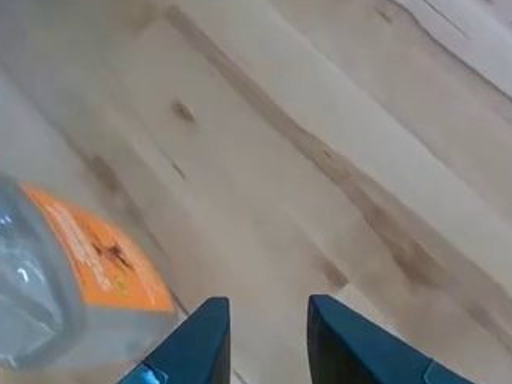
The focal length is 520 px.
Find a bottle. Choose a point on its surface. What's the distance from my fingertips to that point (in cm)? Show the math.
Where the fingertips would meet: at (280, 326), depth ≈ 10.9 cm
Bottle: at (68, 304), depth ≈ 19.6 cm
Forward = object depth - fingertip depth = 19.6 - 10.9 = 8.7 cm
Right of the fingertips ≈ -7.2 cm
Down from the fingertips ≈ 0.7 cm
Straight-line distance = √(forward² + right² + down²) = √(8.7² + (-7.2)² + 0.7²) = 11.3 cm
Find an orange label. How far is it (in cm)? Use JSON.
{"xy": [114, 271], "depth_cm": 24.8}
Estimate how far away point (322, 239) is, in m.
0.316
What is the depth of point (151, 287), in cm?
29.3
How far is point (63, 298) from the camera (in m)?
0.195
